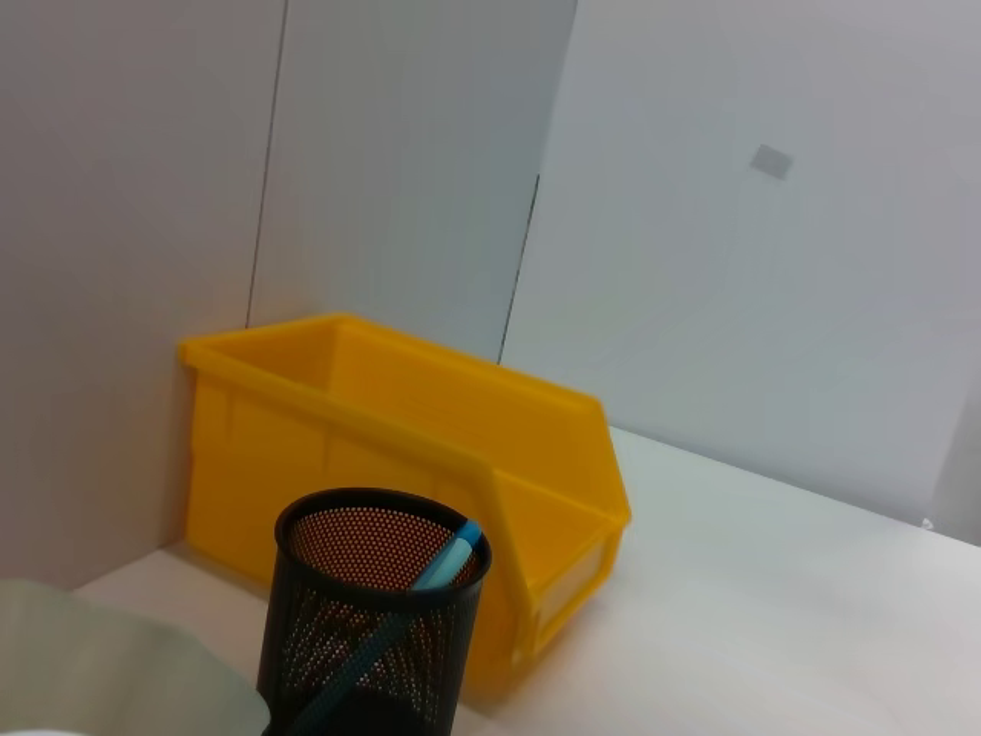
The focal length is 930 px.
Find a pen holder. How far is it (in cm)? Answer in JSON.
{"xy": [356, 545], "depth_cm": 39.3}
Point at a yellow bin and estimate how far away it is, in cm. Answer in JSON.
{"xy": [322, 402], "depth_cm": 44.7}
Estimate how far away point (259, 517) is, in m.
0.488
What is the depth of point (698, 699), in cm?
48.1
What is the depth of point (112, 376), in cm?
44.9
